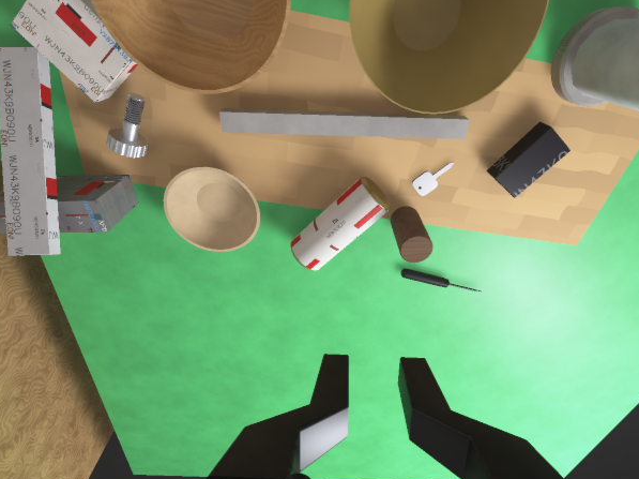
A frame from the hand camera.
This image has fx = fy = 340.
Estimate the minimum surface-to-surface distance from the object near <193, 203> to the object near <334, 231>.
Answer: 4.6 centimetres
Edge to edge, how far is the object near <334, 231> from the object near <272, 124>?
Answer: 4.8 centimetres
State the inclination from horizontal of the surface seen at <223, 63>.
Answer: 52 deg
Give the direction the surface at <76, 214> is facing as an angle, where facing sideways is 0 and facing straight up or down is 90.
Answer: 90 deg
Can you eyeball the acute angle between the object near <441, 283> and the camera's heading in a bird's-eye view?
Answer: 76 deg
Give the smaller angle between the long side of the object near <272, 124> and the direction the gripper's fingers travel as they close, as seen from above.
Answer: 1 deg
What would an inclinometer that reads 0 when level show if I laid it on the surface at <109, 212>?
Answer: 90 deg
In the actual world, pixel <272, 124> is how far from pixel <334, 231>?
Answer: 14.0 centimetres
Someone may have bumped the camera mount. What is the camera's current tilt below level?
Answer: 59 deg
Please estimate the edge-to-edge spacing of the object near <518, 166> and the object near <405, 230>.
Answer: 9.8 centimetres
